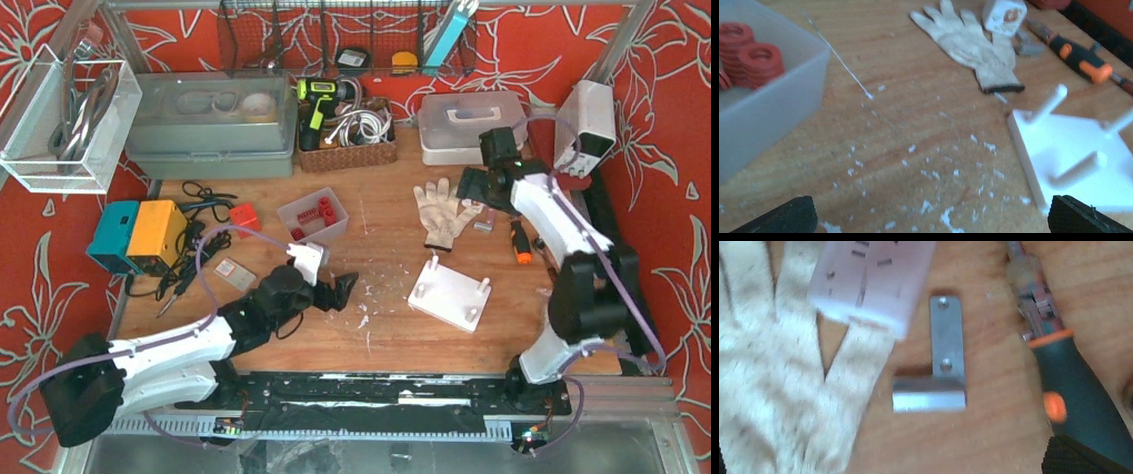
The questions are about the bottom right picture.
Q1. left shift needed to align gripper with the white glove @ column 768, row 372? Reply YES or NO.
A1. YES.

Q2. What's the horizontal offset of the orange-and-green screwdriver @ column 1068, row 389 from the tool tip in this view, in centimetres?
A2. 10.4 to the right

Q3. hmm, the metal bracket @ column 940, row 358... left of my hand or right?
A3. right

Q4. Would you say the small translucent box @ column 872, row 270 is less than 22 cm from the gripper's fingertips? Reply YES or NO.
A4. YES.

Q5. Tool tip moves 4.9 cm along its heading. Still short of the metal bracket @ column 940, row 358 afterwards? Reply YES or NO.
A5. YES.

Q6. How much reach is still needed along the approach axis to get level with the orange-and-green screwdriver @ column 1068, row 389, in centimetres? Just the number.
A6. 9.0

